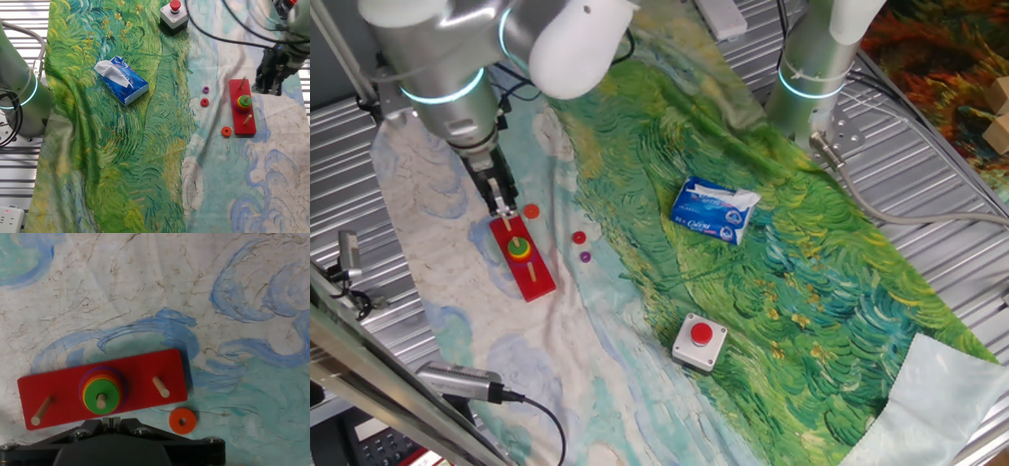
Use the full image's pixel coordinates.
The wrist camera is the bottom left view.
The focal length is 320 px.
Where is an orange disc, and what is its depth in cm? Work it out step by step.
Position in the image: (181, 420)
Edge pixels: (169, 421), (196, 421)
Span in the image = 196 - 169 = 27 px
Actual span ≈ 3.0 cm
Depth = focal length × actual span / span in the image = 320 × 3.0 / 27 = 35.6 cm
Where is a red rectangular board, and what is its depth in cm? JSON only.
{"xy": [139, 383], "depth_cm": 34.8}
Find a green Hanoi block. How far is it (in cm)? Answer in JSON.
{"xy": [101, 396], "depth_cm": 30.6}
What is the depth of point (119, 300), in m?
0.353
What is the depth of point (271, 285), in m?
0.354
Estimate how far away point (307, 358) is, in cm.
35.9
